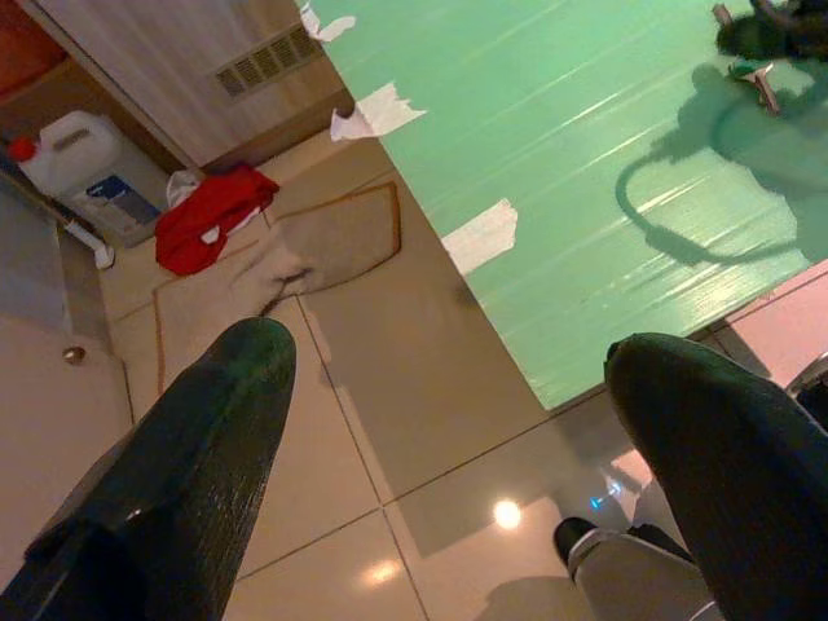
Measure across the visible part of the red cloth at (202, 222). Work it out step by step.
True span ≈ 25.0 cm
Opposite edges: (162, 266), (254, 169)
Apparent span = sqrt((254 - 162)^2 + (266 - 169)^2) = 134 px
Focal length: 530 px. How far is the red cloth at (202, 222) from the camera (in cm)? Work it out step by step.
Depth = focal length * true span / apparent span = 530 * 25.0 / 134 = 98.9 cm
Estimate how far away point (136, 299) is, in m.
1.01
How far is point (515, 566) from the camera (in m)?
0.72
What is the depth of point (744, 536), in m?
0.07
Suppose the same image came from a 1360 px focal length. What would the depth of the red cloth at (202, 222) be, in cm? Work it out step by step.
Depth = focal length * true span / apparent span = 1360 * 25.0 / 134 = 253.7 cm
